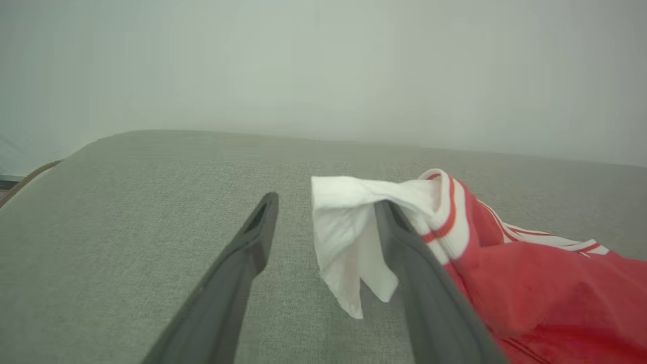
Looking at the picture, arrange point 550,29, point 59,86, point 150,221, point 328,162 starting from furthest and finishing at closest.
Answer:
point 59,86 → point 550,29 → point 328,162 → point 150,221

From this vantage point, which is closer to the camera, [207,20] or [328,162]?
[328,162]

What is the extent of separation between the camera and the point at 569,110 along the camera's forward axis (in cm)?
48.0

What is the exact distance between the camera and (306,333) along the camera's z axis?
16.8 cm

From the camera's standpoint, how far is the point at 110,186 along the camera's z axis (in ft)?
0.89

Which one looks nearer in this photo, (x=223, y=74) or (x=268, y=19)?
(x=268, y=19)

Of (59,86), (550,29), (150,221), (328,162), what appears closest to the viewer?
(150,221)

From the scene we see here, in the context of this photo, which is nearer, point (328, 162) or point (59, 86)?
point (328, 162)

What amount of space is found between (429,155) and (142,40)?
0.54m

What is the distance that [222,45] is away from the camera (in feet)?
1.43

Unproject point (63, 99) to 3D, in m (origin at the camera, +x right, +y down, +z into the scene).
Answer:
(-0.555, -0.162, 0.505)

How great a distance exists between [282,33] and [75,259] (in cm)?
41.1

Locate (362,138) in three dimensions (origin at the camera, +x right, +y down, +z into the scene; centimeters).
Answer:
(8.9, -7.7, 53.5)

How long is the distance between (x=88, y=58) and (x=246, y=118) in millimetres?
318

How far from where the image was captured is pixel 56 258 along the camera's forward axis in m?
0.20

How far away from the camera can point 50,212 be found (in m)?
0.24

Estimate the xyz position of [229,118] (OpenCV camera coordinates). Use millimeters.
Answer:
(-194, -117, 518)

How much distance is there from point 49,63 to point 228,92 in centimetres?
36.4

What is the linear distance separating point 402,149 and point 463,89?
204mm

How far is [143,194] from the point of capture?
0.858ft

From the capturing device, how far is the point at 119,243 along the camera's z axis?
21.1cm

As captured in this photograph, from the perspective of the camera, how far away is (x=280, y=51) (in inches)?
17.28

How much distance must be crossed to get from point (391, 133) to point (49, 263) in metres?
0.53
